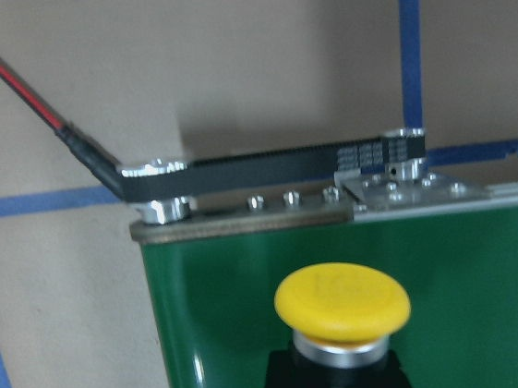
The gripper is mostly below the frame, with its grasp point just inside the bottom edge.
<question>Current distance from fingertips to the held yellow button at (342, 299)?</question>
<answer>44 mm</answer>
